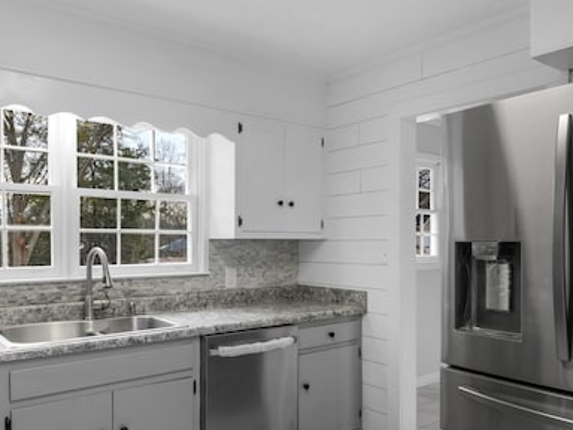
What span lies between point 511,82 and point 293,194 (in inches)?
56.7

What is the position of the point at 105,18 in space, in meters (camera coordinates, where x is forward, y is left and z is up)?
(2.68, 0.95, 1.02)

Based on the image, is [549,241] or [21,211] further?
[21,211]

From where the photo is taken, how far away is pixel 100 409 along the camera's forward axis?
2224 mm

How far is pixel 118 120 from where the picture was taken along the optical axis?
8.93 feet

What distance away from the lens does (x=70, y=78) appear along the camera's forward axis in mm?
2562

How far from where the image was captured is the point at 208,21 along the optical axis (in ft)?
9.26

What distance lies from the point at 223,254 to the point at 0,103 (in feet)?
5.49

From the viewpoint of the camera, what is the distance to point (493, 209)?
6.06ft

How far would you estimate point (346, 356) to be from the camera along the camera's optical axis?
338 cm

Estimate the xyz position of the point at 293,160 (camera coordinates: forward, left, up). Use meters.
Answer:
(3.59, -0.04, 0.37)

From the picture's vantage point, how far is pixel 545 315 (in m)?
1.70

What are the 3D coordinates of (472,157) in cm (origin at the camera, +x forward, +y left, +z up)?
(191, -65, 20)

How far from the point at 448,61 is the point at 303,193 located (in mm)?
1202

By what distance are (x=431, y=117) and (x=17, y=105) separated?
233cm

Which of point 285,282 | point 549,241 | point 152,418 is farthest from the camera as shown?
point 285,282

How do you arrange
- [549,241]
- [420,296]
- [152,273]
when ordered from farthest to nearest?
1. [420,296]
2. [152,273]
3. [549,241]

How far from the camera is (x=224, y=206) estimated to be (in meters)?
3.33

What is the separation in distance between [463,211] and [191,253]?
1951mm

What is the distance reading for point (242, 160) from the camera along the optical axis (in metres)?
3.30

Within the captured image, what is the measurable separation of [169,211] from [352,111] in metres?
1.42

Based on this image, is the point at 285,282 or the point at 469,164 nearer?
the point at 469,164
